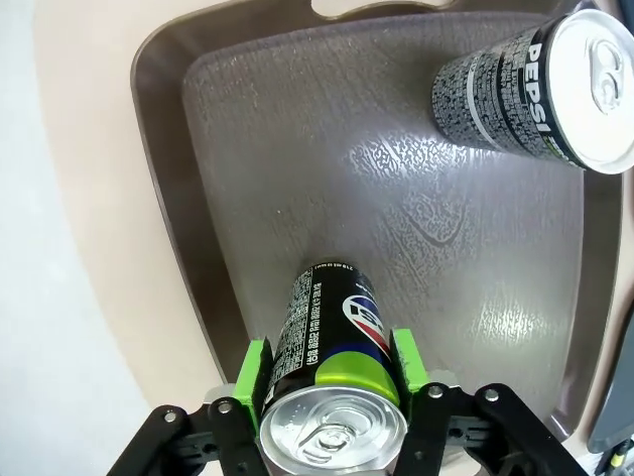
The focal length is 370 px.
Please report the distance between the lens and pixel [608, 268]. (Unit: cm) Digits only. 20.6
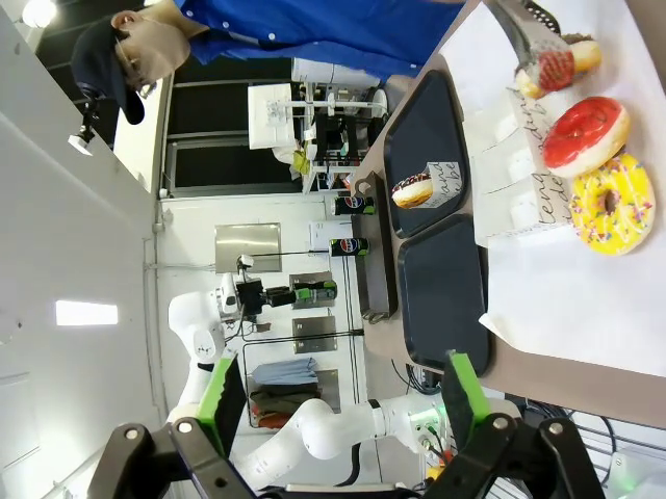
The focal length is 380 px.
Please report the distance between the lens and pixel [112, 325]. (Unit: cm) Digits only. 265.4
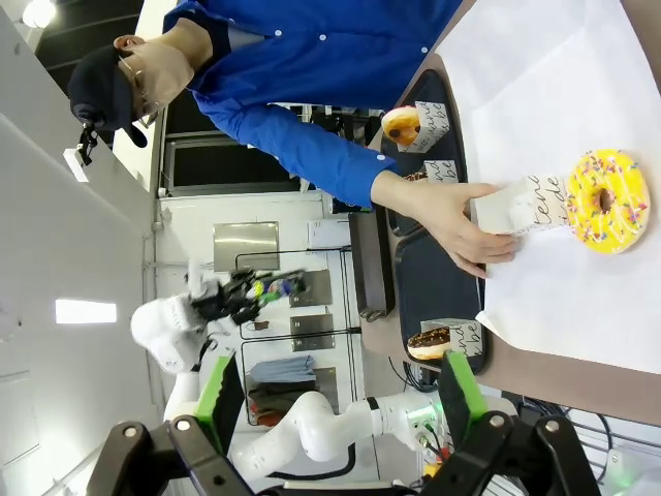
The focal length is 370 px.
Please report the distance between the lens and pixel [490, 155]. (Unit: cm) Digits only. 45.5
